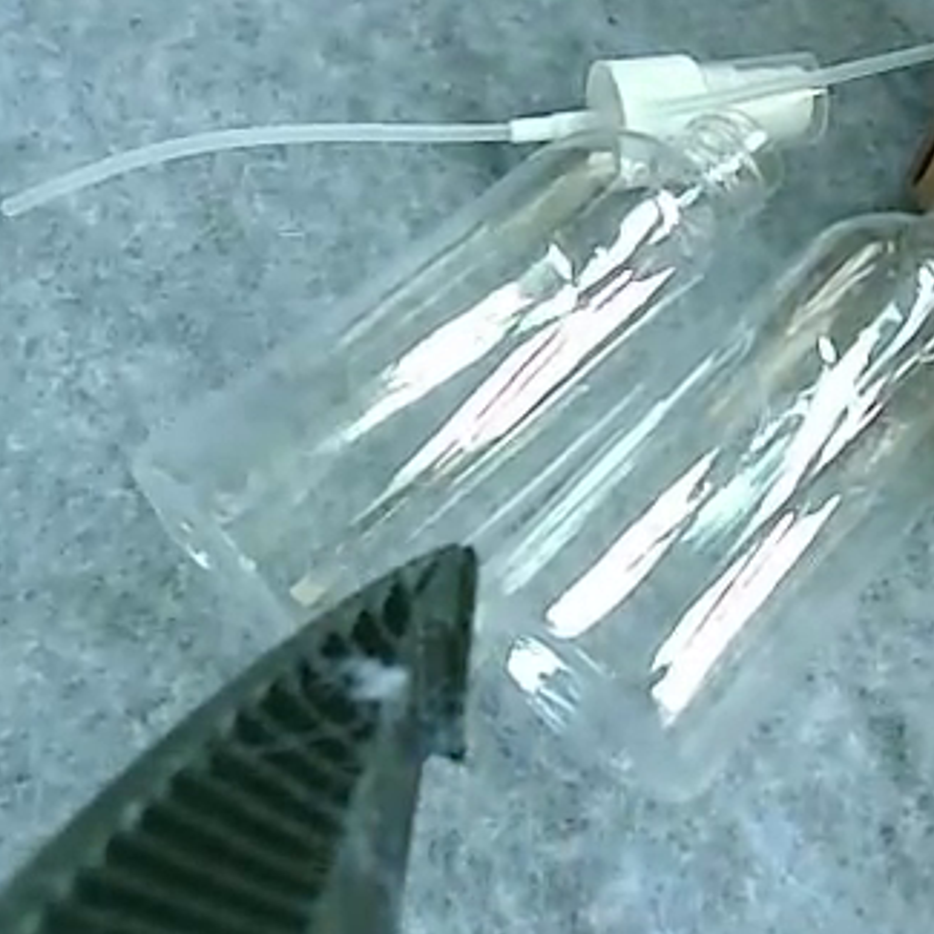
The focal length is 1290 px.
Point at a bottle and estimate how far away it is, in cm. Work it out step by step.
Pixel: (665, 602)
Edge pixels: (665, 389), (876, 571)
Size in the image = √((876 − 665)² + (571 − 389)²) = 279 px
Real size ≈ 4.6 cm
Depth = focal length × real size / size in the image = 1290 × 4.6 / 279 = 21.3 cm
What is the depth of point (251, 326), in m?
0.219
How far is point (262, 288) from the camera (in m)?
0.223
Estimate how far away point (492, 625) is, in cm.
19.8
